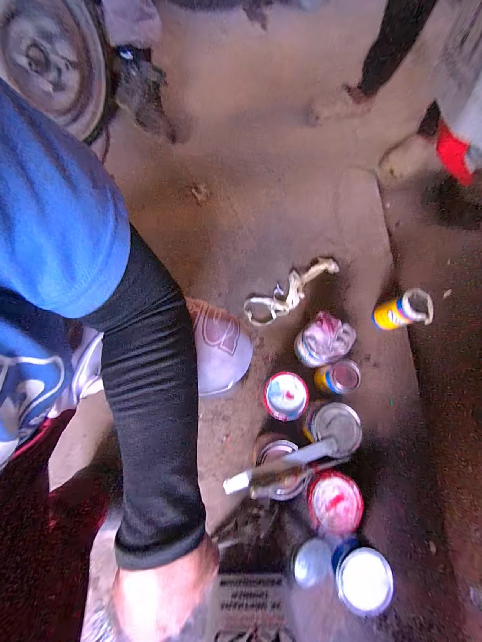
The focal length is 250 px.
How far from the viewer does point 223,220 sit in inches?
32.91

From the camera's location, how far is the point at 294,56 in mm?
1054

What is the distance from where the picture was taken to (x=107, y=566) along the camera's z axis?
581mm

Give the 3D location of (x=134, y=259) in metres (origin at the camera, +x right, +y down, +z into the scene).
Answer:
(-0.101, -0.058, 0.232)

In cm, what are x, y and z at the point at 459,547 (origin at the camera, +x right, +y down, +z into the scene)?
(51.5, 53.6, 58.2)

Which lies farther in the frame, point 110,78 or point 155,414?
point 110,78

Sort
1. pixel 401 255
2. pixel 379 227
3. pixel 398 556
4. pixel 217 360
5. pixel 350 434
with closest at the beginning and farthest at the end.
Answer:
pixel 217 360
pixel 350 434
pixel 398 556
pixel 379 227
pixel 401 255

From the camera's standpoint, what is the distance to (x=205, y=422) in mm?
646

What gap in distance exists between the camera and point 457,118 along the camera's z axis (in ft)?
0.709

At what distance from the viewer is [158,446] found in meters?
0.213

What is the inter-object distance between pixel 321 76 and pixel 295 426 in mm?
1413

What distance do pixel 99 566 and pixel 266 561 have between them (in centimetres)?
39.4

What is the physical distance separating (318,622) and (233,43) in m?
1.922

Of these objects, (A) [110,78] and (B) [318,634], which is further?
(A) [110,78]

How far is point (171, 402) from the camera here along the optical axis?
0.238m

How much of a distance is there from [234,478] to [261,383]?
242 mm

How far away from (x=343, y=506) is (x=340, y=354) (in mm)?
302

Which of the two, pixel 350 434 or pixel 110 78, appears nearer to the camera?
pixel 350 434

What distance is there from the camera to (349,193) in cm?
83.3

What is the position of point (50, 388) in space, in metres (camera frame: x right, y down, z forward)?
(-0.192, 0.068, 0.248)

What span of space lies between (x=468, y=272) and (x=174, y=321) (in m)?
1.181

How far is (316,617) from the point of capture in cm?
54.1

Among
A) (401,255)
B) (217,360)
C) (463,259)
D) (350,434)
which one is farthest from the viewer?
(401,255)
